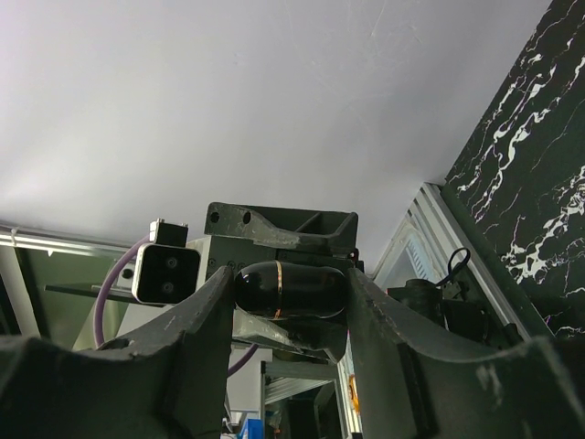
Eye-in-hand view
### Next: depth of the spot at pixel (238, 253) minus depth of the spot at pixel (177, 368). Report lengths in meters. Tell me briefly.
About 0.167m further away.

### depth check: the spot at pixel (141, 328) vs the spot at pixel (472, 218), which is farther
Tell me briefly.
It's the spot at pixel (472, 218).

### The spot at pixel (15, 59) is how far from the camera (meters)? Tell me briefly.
Somewhere near 0.542m.

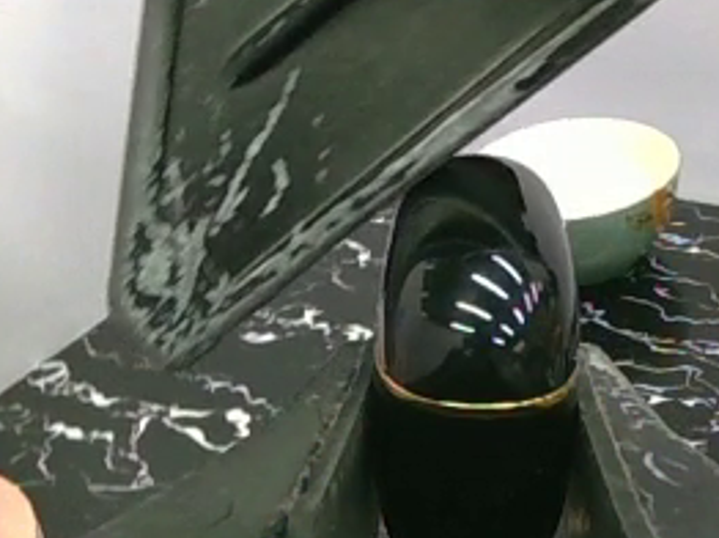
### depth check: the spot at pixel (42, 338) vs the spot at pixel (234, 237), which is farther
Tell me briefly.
It's the spot at pixel (42, 338).

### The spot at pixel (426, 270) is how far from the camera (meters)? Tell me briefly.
Somewhere near 0.122m.

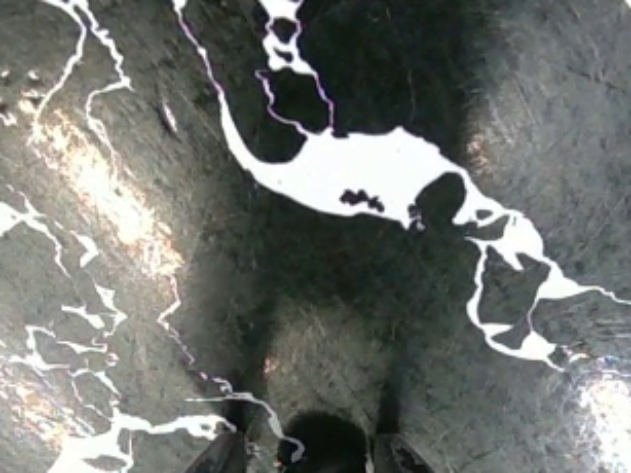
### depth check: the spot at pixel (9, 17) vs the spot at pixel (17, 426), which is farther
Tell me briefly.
It's the spot at pixel (17, 426).

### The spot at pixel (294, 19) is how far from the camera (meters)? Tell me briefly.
Somewhere near 0.112m.

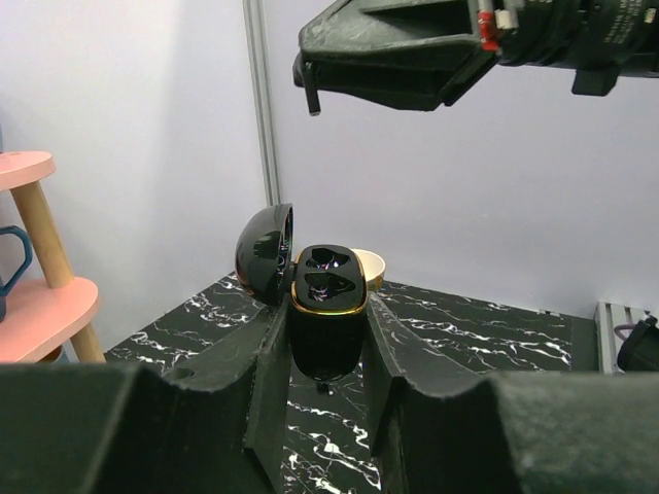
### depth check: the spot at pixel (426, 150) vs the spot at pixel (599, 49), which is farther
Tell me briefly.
It's the spot at pixel (426, 150).

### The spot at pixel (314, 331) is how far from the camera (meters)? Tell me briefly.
Somewhere near 0.117m.

